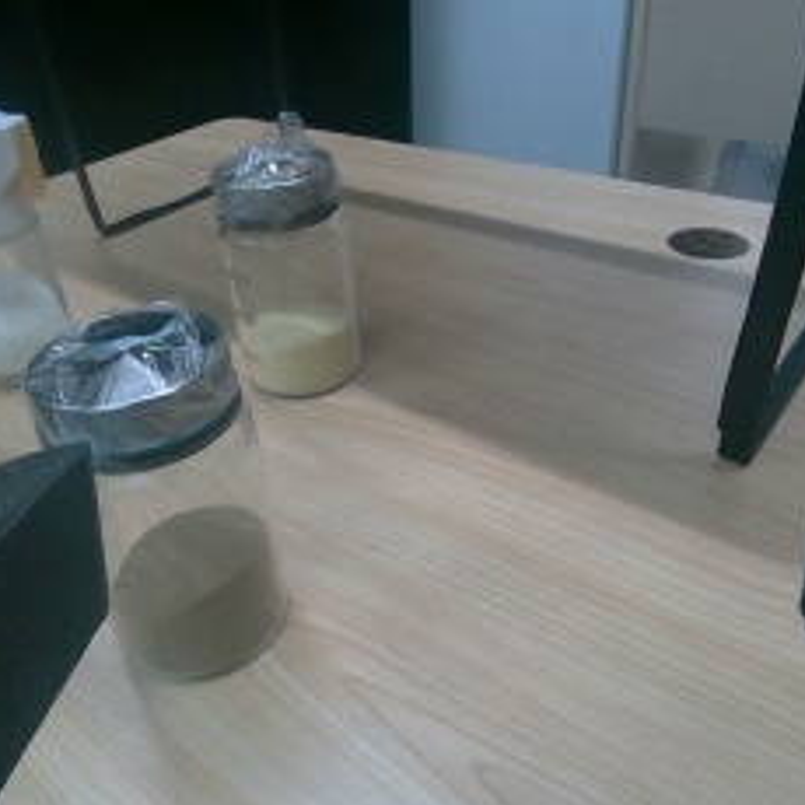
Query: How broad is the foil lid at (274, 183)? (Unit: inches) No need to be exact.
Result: 2 inches or so.
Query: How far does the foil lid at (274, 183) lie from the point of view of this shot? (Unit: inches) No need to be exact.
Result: 13 inches or so.
